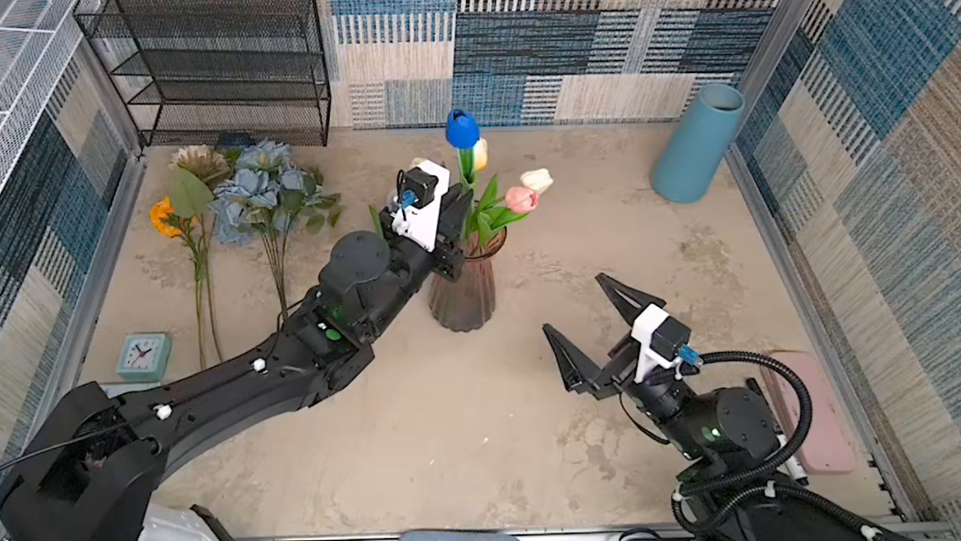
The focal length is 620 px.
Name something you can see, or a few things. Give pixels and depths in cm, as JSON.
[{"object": "teal cylindrical vase", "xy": [693, 162], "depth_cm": 105.8}, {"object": "white tulip", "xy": [537, 179], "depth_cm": 83.9}, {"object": "blue hydrangea flower bunch", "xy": [263, 191], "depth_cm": 100.5}, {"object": "black wire shelf rack", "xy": [189, 47], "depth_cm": 112.3}]
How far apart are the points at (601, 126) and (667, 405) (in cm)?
73.4
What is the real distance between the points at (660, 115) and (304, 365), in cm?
98.7
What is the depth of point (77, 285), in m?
1.061
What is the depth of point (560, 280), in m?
1.029
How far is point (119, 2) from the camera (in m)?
0.998
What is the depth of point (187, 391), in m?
0.498
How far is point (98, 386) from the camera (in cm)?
46.7
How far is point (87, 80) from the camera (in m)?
1.110
